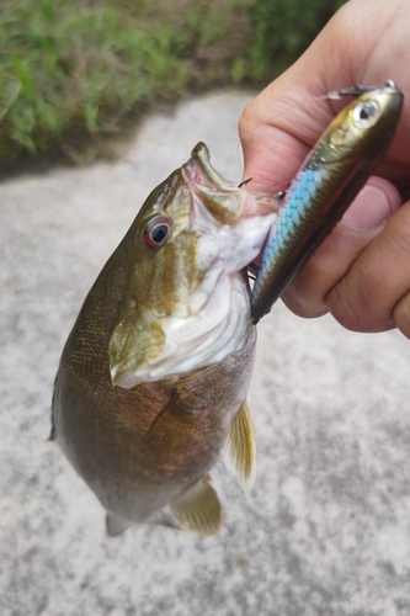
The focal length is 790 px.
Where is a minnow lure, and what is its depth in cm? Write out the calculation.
Location: (325, 186)
Endpoints: (251, 314), (389, 80)
Apparent size = √((389 − 251)² + (314 − 80)²) = 272 px
True size ≈ 8.2 cm
Distance = focal length × true size ÷ apparent size = 790 × 8.2 ÷ 272 = 23.8 cm
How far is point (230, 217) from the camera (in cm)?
26.1
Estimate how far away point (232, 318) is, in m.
0.271
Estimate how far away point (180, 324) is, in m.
0.271
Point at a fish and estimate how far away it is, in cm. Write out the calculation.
Location: (165, 354)
Endpoints: (121, 531), (206, 147)
Apparent size = √((206 − 121)² + (531 − 147)²) = 393 px
True size ≈ 14.5 cm
Distance = focal length × true size ÷ apparent size = 790 × 14.5 ÷ 393 = 29.1 cm
